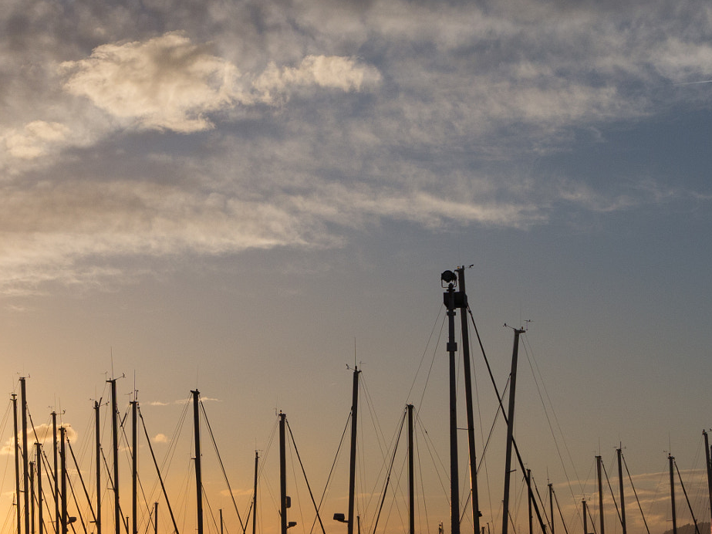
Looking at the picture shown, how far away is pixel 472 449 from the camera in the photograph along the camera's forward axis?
5022cm

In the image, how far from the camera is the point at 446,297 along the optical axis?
1766 inches

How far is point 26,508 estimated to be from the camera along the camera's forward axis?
73223 millimetres

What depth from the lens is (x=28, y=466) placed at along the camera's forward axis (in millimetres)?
72700

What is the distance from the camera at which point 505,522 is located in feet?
179

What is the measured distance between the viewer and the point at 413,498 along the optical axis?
57.4m

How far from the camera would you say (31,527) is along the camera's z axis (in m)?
72.8

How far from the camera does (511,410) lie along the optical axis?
55885 mm
